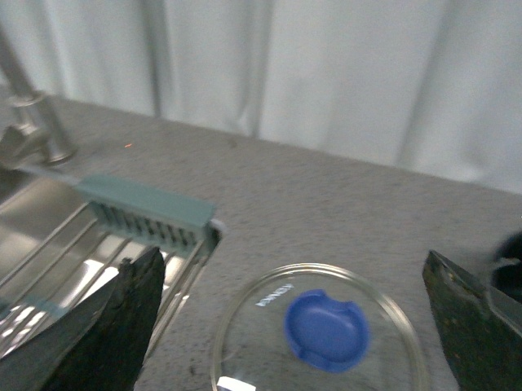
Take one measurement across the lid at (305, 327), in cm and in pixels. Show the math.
Actual size ≈ 16.3 cm
Endpoints: (218, 327), (411, 327)
Size in pixels = 411 - 218 = 193 px
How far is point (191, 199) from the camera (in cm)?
39.8
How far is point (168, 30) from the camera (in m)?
0.42
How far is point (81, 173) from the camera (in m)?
0.45
